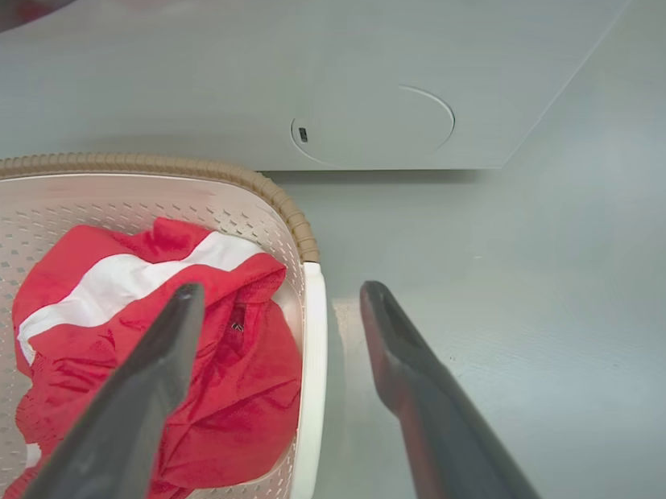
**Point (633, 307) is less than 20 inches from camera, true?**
yes

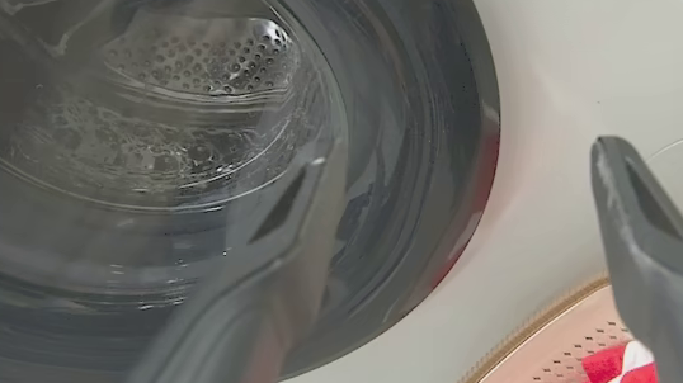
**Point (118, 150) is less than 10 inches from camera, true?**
no

